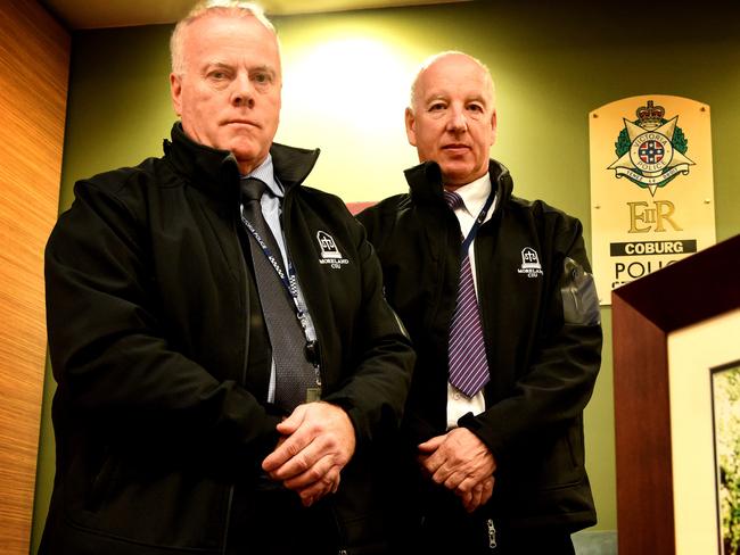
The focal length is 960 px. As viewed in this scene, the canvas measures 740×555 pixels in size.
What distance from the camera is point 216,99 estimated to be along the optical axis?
5.92ft

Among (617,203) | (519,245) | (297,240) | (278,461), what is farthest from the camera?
(617,203)

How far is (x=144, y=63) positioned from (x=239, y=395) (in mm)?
2816

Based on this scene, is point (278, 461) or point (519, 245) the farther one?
point (519, 245)

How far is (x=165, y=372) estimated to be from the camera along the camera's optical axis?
1407 millimetres

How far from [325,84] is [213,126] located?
2.06 metres

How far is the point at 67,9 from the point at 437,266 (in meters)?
2.50

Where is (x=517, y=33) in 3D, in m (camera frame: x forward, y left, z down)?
(3.72, -0.57, -0.94)

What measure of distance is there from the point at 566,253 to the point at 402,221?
0.37 m

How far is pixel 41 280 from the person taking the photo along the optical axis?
3.62 m

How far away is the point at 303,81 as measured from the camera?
3811mm

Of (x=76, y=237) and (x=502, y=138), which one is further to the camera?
(x=502, y=138)

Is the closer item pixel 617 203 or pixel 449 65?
pixel 449 65

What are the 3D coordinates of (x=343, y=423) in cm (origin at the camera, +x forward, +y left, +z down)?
(148, 4, 23)

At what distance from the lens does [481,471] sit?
180 cm

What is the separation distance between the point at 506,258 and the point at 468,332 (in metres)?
0.19

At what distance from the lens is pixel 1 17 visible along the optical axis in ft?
11.4

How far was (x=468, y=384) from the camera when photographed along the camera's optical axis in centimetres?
193

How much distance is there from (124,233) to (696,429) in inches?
38.1

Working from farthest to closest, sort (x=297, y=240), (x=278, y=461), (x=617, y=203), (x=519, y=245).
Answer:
(x=617, y=203) > (x=519, y=245) > (x=297, y=240) > (x=278, y=461)

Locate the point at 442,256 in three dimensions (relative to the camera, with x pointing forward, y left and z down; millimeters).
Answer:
(2070, -155, -45)

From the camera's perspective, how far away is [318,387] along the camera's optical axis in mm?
1590

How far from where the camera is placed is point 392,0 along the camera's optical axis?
379 centimetres
